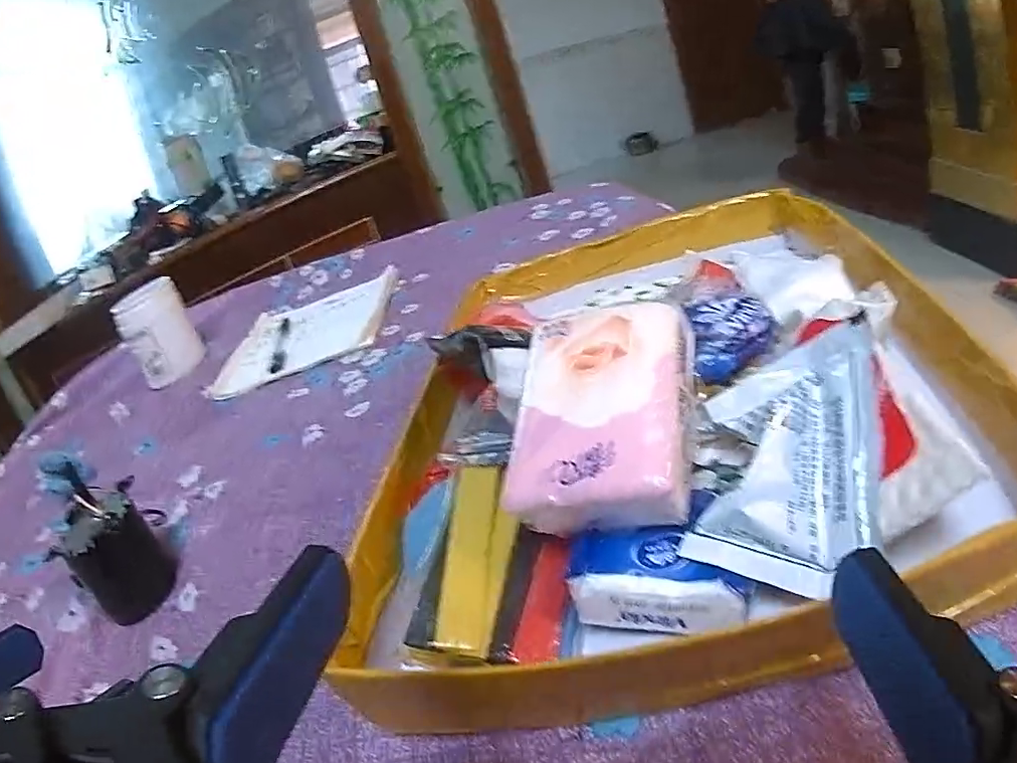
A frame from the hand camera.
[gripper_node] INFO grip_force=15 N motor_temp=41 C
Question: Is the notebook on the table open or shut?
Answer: Open

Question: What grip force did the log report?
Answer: 15 N

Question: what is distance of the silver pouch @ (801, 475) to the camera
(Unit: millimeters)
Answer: Roughly 173mm

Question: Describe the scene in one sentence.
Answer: A gripper's two fingers are in front of a shallow yellow-edged box of assorted packets on a purple flowered tablecloth, with a notebook, a white container and a dark cup nearby in a room.

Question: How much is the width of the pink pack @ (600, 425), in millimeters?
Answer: Roughly 57mm

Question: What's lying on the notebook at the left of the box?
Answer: A dark pen

